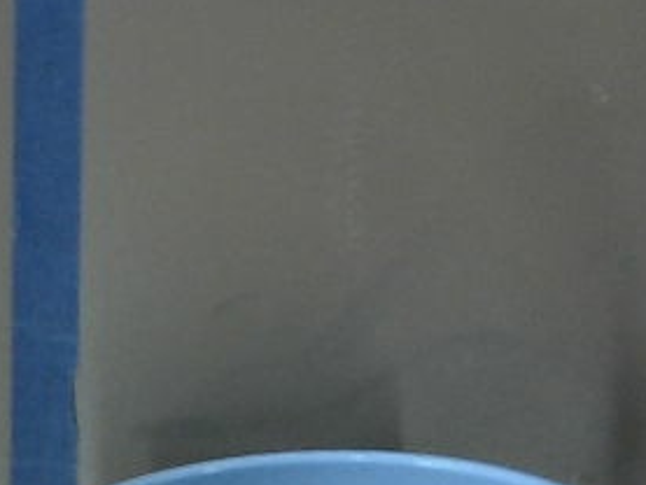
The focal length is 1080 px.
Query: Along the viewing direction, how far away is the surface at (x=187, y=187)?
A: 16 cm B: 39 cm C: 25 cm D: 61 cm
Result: A
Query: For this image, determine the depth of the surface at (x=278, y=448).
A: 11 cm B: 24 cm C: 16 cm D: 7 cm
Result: C
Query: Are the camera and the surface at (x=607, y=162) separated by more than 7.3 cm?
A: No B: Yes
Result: B
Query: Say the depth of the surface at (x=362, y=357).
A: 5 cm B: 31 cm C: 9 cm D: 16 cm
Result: D
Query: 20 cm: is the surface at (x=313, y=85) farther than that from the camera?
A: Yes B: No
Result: B
